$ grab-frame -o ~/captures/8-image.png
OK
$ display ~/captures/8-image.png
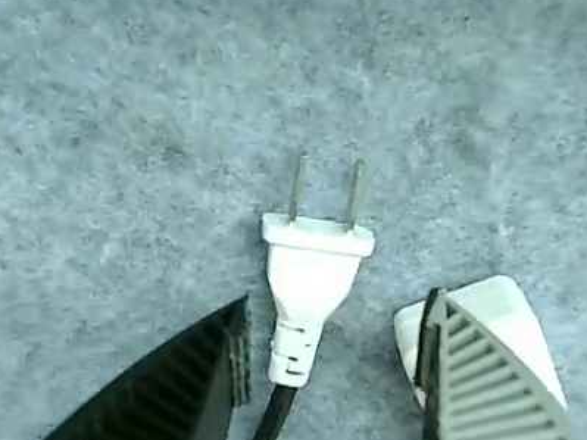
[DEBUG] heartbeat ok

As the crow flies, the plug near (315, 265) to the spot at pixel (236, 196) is 23 millimeters.
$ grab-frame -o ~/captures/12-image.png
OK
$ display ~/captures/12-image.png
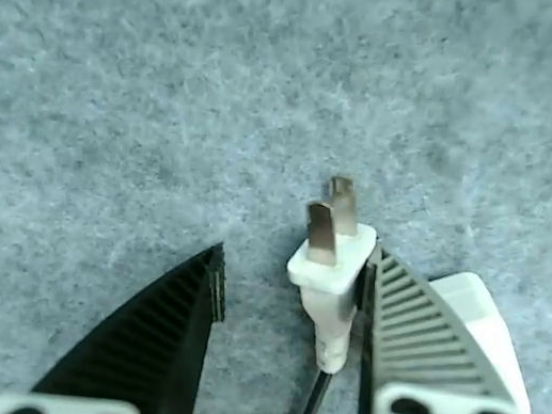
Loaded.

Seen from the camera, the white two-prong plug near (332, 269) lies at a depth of 117 millimeters.
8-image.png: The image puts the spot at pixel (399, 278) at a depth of 155 millimeters.
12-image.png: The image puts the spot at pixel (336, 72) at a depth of 126 millimeters.
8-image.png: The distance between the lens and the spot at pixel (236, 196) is 147 millimeters.
